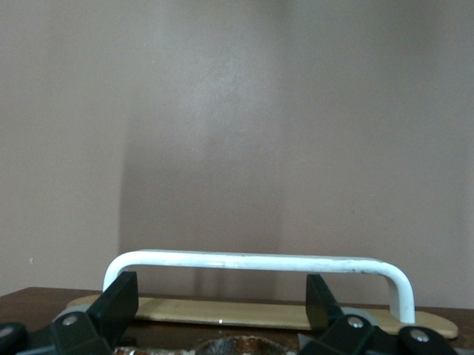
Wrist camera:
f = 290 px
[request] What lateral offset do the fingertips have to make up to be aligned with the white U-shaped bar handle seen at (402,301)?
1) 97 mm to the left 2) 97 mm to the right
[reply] 2
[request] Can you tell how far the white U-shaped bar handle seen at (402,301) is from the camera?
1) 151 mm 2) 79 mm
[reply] 1
